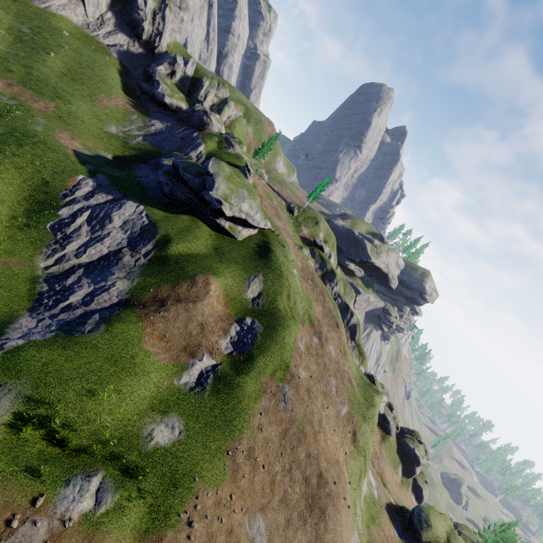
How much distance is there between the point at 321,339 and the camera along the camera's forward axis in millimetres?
35755

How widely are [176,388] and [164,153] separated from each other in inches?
1542

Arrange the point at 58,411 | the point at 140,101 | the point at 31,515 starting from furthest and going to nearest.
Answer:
the point at 140,101
the point at 58,411
the point at 31,515

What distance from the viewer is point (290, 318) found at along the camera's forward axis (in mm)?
33213

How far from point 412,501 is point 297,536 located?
40936mm

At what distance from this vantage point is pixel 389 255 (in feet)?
253

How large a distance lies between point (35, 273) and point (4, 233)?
538cm

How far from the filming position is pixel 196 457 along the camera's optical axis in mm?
17532

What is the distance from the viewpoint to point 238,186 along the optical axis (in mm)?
37061

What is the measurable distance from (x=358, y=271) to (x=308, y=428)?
185 feet

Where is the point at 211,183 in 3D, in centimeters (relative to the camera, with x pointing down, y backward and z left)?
(-1073, -3399, 728)

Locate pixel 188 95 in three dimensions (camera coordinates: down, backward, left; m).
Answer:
(-38.31, -60.72, 18.07)

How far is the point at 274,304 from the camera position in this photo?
33.6 meters

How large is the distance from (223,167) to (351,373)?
30.7 meters

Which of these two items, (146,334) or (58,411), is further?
(146,334)

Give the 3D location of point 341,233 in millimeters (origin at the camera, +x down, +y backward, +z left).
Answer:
(-10052, -74437, -18340)

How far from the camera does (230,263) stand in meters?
33.8

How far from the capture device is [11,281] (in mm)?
22655

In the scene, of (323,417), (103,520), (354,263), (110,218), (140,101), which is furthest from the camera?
(354,263)

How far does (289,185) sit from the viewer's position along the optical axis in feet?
257

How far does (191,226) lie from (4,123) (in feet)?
75.8

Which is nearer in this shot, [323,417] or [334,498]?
[334,498]

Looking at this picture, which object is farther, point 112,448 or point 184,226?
point 184,226
